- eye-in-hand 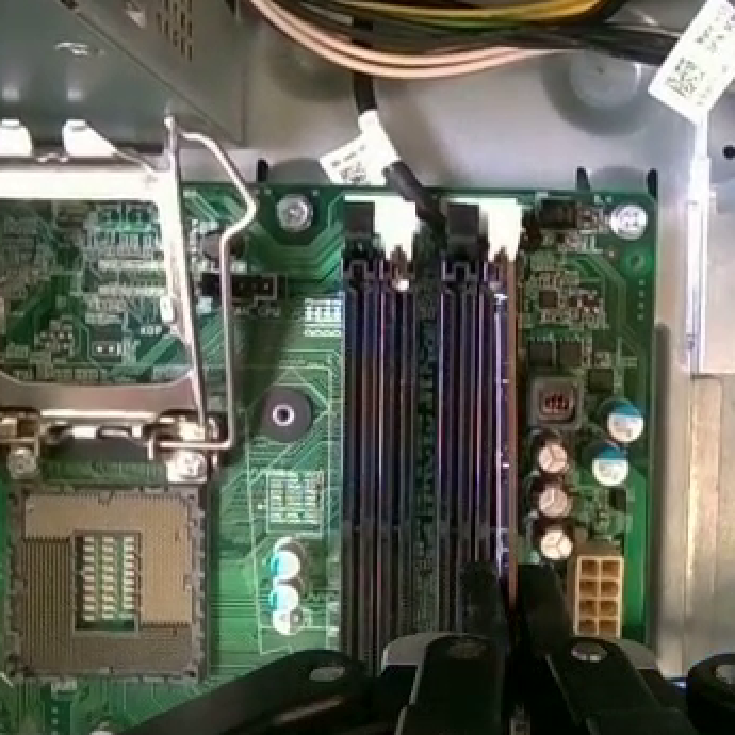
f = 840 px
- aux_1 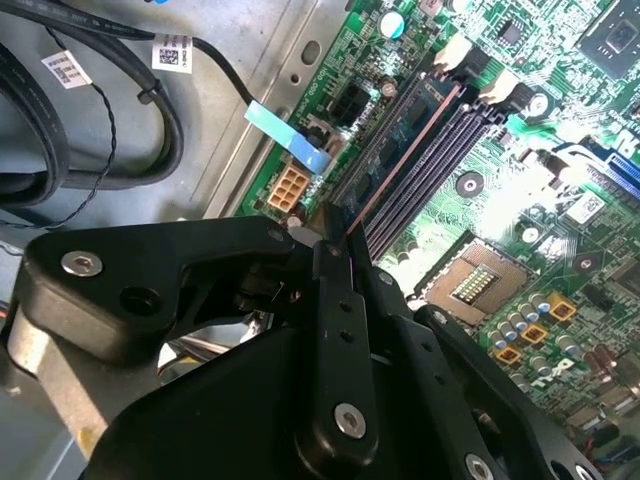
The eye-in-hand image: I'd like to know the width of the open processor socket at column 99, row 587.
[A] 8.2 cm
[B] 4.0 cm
B
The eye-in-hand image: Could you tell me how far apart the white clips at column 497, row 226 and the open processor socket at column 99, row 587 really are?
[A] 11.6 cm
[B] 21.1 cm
A
